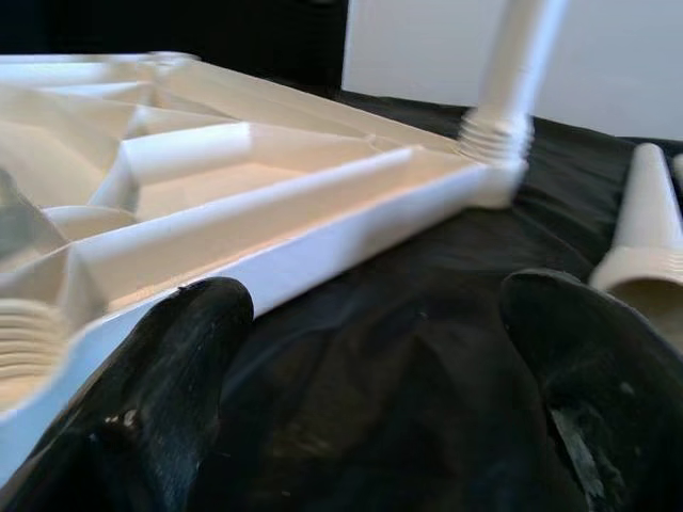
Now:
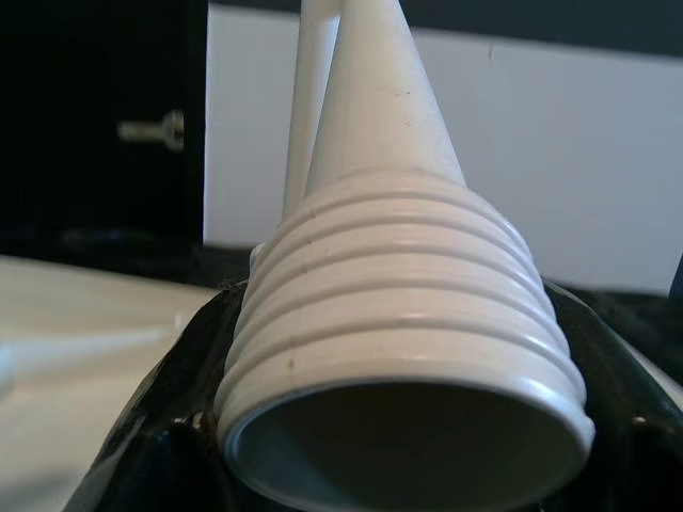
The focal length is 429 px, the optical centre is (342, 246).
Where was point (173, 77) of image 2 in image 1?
out of view
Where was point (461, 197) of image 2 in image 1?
moved
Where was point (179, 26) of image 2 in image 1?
out of view
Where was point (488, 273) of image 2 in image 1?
moved
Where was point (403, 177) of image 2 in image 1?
moved
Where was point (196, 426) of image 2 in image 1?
on the gripper
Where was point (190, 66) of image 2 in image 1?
out of view
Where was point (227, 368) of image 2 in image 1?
on the gripper
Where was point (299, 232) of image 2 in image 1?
moved
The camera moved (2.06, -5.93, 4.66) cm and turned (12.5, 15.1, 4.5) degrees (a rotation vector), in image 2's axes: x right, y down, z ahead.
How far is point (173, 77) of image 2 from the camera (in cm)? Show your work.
Match in image 1: out of view, so can't triangulate
Depth: about 75.4 cm
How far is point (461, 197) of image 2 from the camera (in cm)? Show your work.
Match in image 1: it moved, so can't triangulate
Depth: about 6.1 cm
